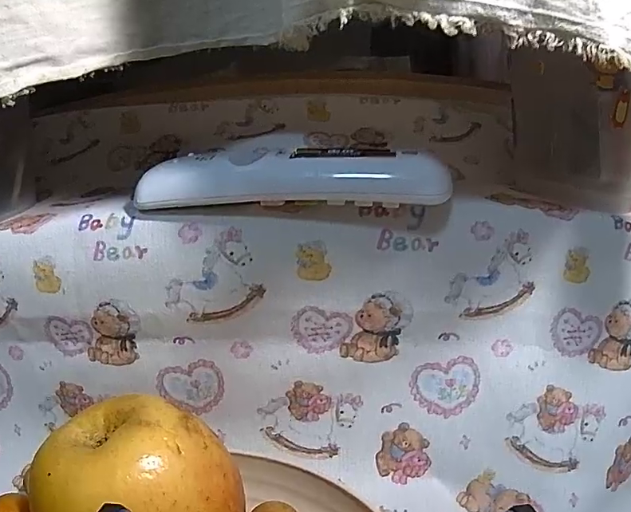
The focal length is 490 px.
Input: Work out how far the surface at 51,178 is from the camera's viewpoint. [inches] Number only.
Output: 12.0
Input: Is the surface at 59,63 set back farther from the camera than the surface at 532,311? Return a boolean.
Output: false
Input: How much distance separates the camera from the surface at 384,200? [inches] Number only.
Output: 7.9
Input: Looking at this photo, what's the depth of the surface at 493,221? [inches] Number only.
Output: 8.6
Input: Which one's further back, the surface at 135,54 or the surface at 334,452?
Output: surface at 334,452
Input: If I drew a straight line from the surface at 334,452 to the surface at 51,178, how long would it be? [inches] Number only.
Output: 10.3
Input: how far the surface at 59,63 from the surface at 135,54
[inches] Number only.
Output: 1.7
